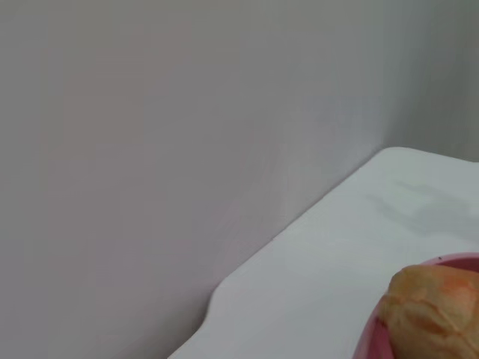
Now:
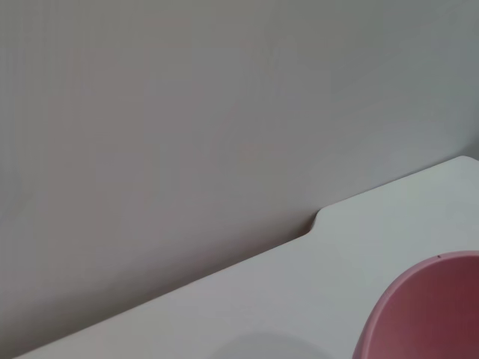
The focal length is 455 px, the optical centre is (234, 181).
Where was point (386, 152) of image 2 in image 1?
[268, 189]
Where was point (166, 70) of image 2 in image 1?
out of view
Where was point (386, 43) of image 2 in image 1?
[162, 85]
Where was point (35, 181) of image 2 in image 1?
out of view
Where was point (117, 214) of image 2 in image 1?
out of view
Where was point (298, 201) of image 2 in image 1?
[172, 295]
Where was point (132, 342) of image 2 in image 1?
out of view
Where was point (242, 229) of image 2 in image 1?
out of view
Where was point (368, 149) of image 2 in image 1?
[237, 198]
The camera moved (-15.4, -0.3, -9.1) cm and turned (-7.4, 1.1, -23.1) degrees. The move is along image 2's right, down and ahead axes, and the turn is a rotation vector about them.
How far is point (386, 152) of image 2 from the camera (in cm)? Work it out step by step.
In image 1: (268, 189)
Lens distortion: small
Corrected for the turn = (268, 189) rotated by (7.4, -1.1, 23.1) degrees = (265, 143)
Parallax in x = 265 − 386 = -121 px
Pixels from centre = 265 − 234 = 31 px
Depth = (focal length × move right − pixels from centre × move ahead) / parallax = (455 × (-15.4) − 31 × (-9.1)) / (-121) = (-7007 − (-282.1)) / (-121) = -6724.9 / (-121) = 55.6 cm
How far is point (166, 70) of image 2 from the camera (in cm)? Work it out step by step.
In image 1: out of view, so can't triangulate
Estimated depth ≈ 27.6 cm
